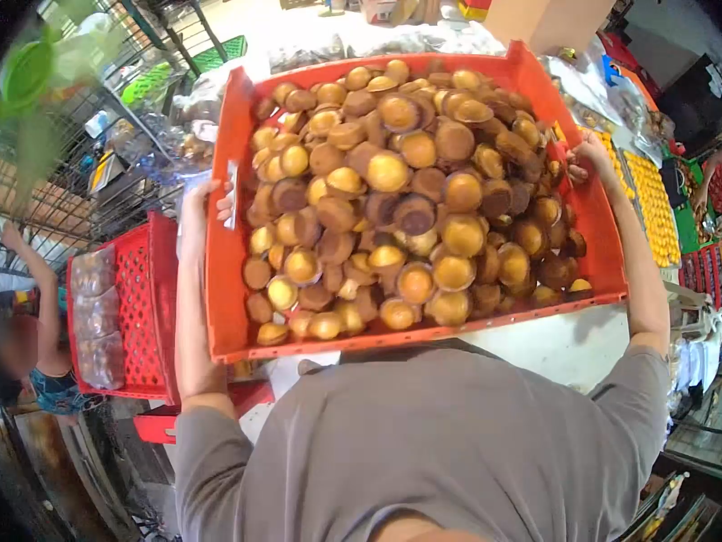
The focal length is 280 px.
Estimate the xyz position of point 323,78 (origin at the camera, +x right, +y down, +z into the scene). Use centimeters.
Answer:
(-7.2, -35.1, 41.6)

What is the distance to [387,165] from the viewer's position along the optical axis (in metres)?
0.284

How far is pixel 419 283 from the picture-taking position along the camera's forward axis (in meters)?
0.315

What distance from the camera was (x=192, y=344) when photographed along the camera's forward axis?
288 millimetres

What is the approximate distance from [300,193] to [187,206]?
144 millimetres

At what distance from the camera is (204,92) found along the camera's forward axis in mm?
538

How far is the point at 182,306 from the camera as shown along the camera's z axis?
293mm

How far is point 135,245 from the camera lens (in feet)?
2.157

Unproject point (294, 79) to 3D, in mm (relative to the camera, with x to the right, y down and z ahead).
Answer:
(-127, -356, 415)

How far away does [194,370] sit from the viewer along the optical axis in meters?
0.283

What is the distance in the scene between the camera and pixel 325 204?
298mm

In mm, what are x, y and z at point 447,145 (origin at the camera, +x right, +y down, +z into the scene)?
(98, -145, 285)

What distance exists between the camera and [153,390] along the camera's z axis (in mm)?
602
